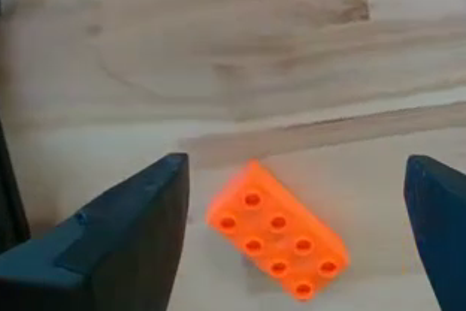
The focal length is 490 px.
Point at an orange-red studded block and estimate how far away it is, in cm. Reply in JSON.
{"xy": [256, 216], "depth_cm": 22.3}
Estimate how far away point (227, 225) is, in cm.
22.5
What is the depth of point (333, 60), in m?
0.226
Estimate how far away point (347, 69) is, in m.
0.227
